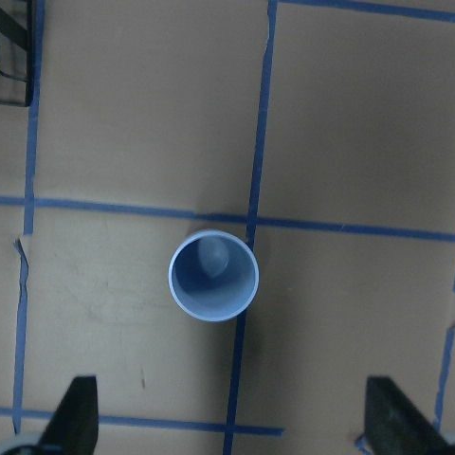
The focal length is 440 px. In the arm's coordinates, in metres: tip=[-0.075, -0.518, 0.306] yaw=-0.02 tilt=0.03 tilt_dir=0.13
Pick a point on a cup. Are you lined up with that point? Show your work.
Cup: pixel (213, 270)
Going straight down, the gripper lands at: (196, 251)
Gap right in the picture ~ 0.018 m
Gap up in the picture ~ -0.022 m
Picture right, in the arm's axes = (cos(yaw), sin(yaw)) = (cos(-0.02), sin(-0.02)) = (1.000, -0.020)
Picture up, in the arm's axes = (-sin(yaw), cos(yaw)) = (0.020, 1.000)
Move = gap right * picture right + gap up * picture up = 0.018 * (1.000, -0.020) + (-0.022) * (0.020, 1.000) = (0.018, -0.022) m
Goal = tip + move = (-0.075, -0.518) + (0.018, -0.022) = (-0.057, -0.540) m
Distance to move = sqrt(0.018**2 + (-0.022)**2) = 0.028 m
Lined up (within 0.02 m)? 0.028 >= 0.02, so no
